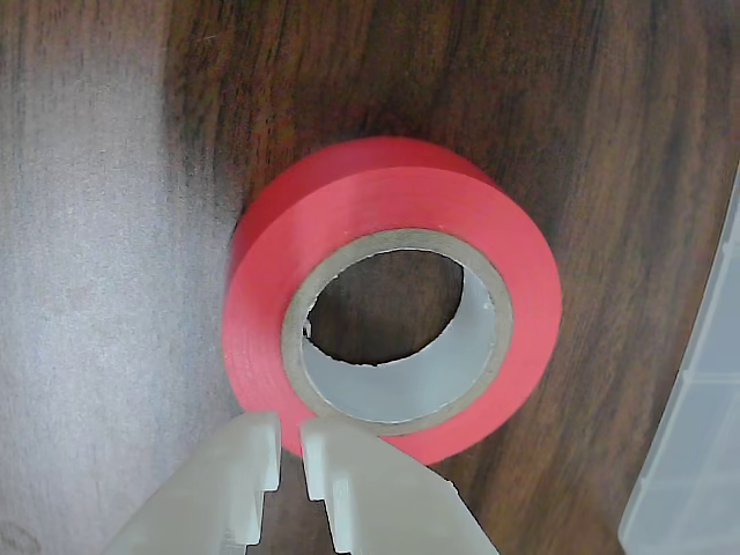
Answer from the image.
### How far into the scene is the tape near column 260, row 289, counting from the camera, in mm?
Somewhere near 129 millimeters.

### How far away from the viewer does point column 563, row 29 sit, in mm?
The camera is 148 millimeters from point column 563, row 29.

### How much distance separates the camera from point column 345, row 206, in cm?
The camera is 12.6 centimeters from point column 345, row 206.

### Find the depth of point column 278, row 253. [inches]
I'd say 5.0 inches.

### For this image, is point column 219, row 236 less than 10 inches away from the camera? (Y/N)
Y.

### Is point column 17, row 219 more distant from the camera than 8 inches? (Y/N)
N.

